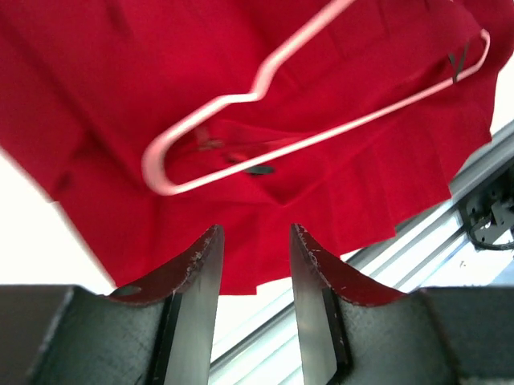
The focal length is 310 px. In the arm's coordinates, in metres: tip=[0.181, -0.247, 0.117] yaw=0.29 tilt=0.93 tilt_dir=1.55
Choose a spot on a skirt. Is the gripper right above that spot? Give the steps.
Skirt: at (104, 96)
Going straight down, the gripper lands at: (206, 214)
Gap right in the image ~ -0.069 m
Gap up in the image ~ 0.078 m
Image right, in the arm's axes = (cos(yaw), sin(yaw)) = (cos(0.29), sin(0.29)) = (0.958, 0.286)
Image up, in the arm's axes = (-sin(yaw), cos(yaw)) = (-0.286, 0.958)
Move = gap right * image right + gap up * image up = -0.069 * (0.958, 0.286) + 0.078 * (-0.286, 0.958) = (-0.088, 0.055) m
Goal = tip + move = (0.181, -0.247) + (-0.088, 0.055) = (0.093, -0.192) m
Distance to move = sqrt((-0.088)**2 + 0.055**2) = 0.104 m
Lined up (within 0.02 m)? 0.104 >= 0.02, so no
